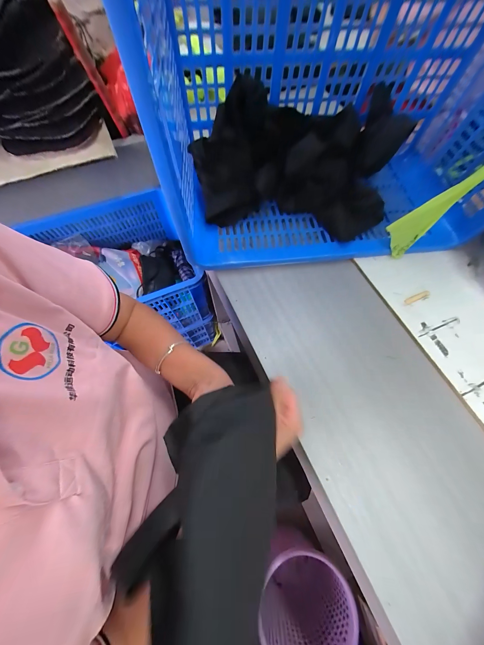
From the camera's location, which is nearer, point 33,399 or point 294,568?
point 33,399

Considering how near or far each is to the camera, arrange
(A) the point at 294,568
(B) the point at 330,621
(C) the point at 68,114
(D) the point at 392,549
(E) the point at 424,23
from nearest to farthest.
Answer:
(D) the point at 392,549 < (E) the point at 424,23 < (C) the point at 68,114 < (B) the point at 330,621 < (A) the point at 294,568

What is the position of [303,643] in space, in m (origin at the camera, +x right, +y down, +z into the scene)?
(0.180, 0.940, 0.640)

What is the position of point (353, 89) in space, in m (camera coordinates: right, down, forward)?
(0.233, -0.485, 0.457)

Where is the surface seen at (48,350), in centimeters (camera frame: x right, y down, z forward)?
(-16.8, 2.4, 19.0)

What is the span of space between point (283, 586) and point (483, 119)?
1453 millimetres

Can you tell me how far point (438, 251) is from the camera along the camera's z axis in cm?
48.0

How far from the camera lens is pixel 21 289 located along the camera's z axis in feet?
0.580

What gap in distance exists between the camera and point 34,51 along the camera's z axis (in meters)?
0.584

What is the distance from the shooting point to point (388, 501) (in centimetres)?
32.9

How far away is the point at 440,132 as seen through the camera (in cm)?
50.6

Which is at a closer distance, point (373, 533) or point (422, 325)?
point (373, 533)

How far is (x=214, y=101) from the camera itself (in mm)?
449

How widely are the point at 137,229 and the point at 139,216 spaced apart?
0.062 metres

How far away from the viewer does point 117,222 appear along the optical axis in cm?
79.2

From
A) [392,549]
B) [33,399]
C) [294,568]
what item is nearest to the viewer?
[33,399]

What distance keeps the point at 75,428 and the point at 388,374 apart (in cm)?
45.3

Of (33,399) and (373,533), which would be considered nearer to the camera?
(33,399)

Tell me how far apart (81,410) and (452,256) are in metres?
0.700

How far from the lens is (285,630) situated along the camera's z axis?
0.684 metres

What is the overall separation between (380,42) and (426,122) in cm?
22.2

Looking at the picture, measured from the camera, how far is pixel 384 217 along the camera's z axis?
48.7 cm

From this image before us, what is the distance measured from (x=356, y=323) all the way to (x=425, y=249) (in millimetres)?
251
